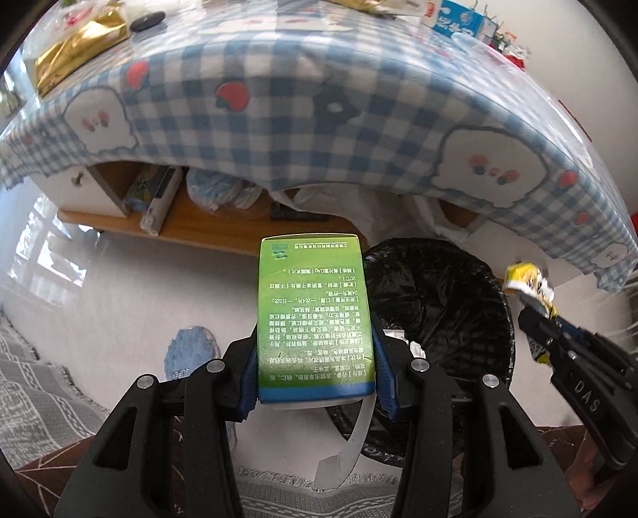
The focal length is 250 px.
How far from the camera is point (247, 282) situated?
1.651 ft

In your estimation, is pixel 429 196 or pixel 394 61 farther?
pixel 429 196

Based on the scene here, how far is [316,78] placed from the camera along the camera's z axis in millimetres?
109

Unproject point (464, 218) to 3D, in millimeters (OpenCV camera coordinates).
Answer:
(203, -59, 291)

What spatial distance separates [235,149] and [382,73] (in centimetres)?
11.4

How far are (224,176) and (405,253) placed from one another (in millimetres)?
279

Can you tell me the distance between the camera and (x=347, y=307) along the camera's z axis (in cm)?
10.0

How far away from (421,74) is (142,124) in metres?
0.200

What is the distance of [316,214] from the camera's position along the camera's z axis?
15.00 inches

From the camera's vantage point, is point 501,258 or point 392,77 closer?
point 392,77

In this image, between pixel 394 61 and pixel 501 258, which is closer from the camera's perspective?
pixel 394 61

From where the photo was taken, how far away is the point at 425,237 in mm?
300

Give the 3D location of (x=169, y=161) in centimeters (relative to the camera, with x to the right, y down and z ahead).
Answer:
(-13.2, -9.0, 17.8)

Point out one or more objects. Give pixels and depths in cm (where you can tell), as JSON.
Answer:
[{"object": "bin", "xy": [438, 303], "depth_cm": 36.8}, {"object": "loose white strip", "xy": [351, 442]}, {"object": "green carton", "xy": [315, 314], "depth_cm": 9.8}]

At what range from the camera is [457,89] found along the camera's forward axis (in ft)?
0.327

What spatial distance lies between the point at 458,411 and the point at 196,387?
8.5 centimetres

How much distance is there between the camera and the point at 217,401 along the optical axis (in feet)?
0.205

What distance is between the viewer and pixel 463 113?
0.110 meters
